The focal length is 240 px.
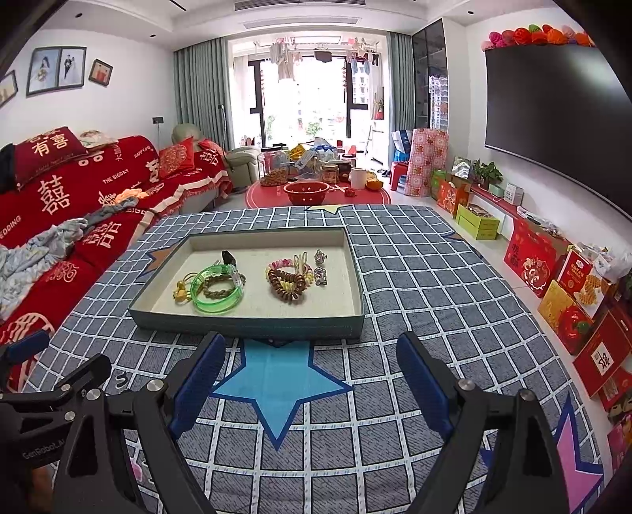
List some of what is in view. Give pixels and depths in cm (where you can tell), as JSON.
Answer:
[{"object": "shallow teal box", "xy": [245, 322], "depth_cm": 23.9}, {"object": "television", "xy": [553, 119]}, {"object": "green bangle", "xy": [213, 301]}]

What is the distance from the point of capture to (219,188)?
88.83 inches

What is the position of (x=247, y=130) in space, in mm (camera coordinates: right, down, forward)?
(-1180, -2671, 3985)

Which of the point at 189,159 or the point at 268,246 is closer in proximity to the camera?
the point at 268,246

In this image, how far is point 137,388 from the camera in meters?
0.190

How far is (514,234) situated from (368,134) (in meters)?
3.867

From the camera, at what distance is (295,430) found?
0.560 feet

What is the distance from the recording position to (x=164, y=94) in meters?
2.178

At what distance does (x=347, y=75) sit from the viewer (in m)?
3.493

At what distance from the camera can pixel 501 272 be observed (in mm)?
1247

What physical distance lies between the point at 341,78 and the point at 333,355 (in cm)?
497.5

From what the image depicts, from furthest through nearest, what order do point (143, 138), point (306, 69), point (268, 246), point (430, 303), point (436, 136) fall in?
point (306, 69), point (436, 136), point (143, 138), point (268, 246), point (430, 303)

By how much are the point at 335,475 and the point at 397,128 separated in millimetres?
3683

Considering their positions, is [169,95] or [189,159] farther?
[169,95]

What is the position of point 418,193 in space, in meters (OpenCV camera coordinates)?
(1.200, -0.852, 2.401)

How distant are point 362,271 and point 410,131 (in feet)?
10.570

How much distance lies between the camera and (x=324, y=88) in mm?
3617

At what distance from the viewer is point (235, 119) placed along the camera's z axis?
10.046 feet
